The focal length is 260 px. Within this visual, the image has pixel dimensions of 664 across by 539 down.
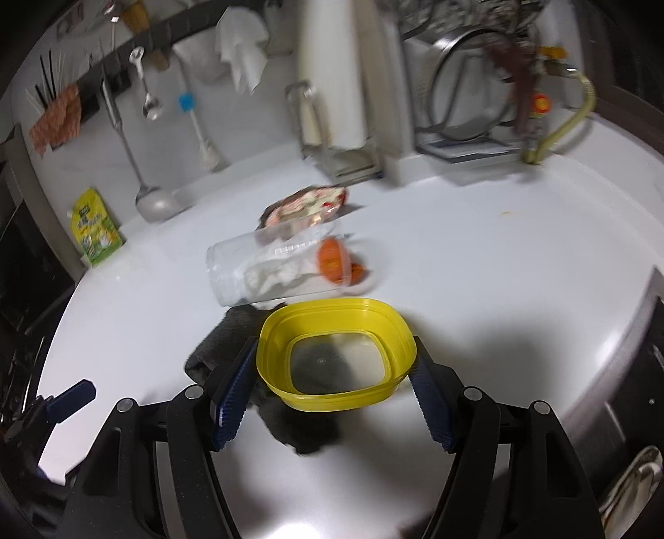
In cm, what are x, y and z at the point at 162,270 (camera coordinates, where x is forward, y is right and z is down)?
(32.0, -25.5, -2.0)

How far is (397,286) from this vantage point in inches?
8.26

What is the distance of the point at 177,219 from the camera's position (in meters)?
0.453

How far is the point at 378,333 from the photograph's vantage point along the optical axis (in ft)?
0.467

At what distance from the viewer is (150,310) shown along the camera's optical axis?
0.260 metres

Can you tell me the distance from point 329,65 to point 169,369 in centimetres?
36.1

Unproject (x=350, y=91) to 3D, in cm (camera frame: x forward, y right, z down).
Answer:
(20.7, 1.7, -19.6)

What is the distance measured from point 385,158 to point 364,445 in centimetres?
34.7

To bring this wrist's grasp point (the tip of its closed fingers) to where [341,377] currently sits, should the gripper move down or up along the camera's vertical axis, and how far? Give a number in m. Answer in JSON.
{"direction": "down", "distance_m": 0.027}

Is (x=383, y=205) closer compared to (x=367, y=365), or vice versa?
(x=367, y=365)

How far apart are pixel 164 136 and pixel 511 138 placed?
658 millimetres

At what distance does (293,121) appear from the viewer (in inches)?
18.04

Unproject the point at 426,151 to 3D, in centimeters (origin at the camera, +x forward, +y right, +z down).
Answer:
(29.0, 12.4, -17.4)

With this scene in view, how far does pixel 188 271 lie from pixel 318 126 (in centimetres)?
25.6

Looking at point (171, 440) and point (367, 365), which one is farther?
point (367, 365)

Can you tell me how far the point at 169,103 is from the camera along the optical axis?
0.335m

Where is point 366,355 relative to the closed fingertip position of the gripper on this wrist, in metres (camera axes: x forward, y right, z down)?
(0.042, 0.022, 0.014)

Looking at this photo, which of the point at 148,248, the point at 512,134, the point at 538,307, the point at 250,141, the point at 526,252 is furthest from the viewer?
the point at 250,141

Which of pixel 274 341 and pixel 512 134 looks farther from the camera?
pixel 512 134

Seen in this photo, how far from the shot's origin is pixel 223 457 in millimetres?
132

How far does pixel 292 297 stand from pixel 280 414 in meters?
0.112

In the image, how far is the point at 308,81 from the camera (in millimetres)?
260

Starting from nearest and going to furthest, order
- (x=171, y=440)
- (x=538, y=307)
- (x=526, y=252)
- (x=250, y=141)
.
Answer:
(x=171, y=440) < (x=538, y=307) < (x=526, y=252) < (x=250, y=141)

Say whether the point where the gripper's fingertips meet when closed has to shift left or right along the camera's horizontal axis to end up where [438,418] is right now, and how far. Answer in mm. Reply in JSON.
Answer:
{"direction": "right", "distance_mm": 35}

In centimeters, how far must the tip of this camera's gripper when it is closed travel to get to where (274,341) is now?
3.3

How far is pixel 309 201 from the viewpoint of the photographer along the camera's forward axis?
285 millimetres

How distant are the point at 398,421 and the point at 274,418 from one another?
0.238 feet
